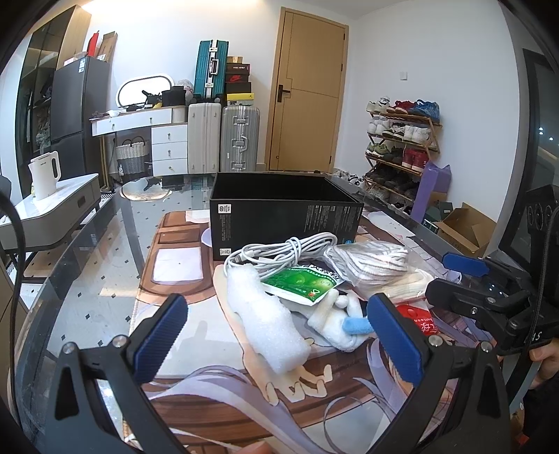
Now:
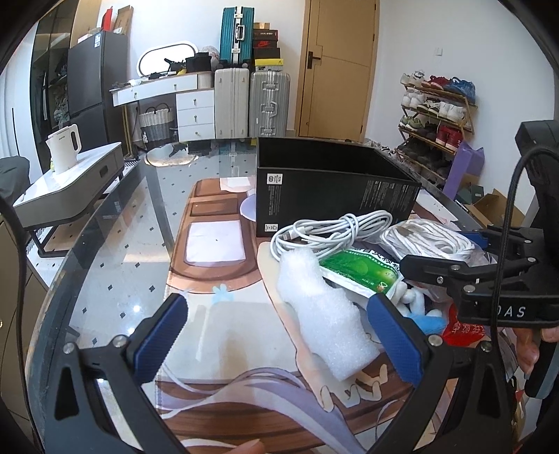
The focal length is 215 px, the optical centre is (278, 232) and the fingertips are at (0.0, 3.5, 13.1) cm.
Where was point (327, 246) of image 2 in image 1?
[272, 267]
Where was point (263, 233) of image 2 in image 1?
[219, 257]
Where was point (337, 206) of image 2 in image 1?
[283, 230]
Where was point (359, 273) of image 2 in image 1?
[295, 284]
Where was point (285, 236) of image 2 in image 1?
[237, 259]
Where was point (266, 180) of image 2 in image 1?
[217, 210]
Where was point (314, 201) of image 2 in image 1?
[261, 226]
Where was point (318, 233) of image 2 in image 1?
[265, 255]
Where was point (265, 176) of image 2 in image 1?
[216, 206]
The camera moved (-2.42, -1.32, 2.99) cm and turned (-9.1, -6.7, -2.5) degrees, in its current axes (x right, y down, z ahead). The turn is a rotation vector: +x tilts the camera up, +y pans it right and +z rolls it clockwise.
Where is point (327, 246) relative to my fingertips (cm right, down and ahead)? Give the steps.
Match in image 1: (272, 267)
Lens distortion: small
Corrected for the turn = (272, 267) rotated by (9.1, 6.7, 2.5) degrees = (296, 233)
Disparity in x = 296 - 327 = -31 px
Pixels from centre = 296 - 278 = 18 px
Depth = (focal length * move right - pixels from centre * move ahead) / disparity = (215 * (-2.42) - 18 * 2.99) / (-31) = (-520.3 - 53.82) / (-31) = -574.12 / (-31) = 18.5 cm
Right of the camera = (x - centre x) * depth / focal length = (327 - 278) * 18.5 / 215 = 4.2 cm
Down from the camera = (y - centre y) * depth / focal length = (246 - 232) * 18.5 / 215 = 1.2 cm
Offset = (right, down, depth) - fingertips = (4.2, 1.2, 18.5) - (0.0, 3.5, 13.1) = (4.2, -2.3, 5.4) cm
Between the fingers? no
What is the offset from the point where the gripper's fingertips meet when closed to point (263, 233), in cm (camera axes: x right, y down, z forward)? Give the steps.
Match in image 1: (219, 257)
Lens distortion: too large to triangulate
Estimated depth ~ 21.4 cm
Right of the camera = (x - centre x) * depth / focal length = (263 - 278) * 21.4 / 215 = -1.5 cm
Down from the camera = (y - centre y) * depth / focal length = (233 - 232) * 21.4 / 215 = 0.1 cm
Offset = (right, down, depth) - fingertips = (-1.5, 0.1, 21.4) - (0.0, 3.5, 13.1) = (-1.5, -3.4, 8.3) cm
Between the fingers? no
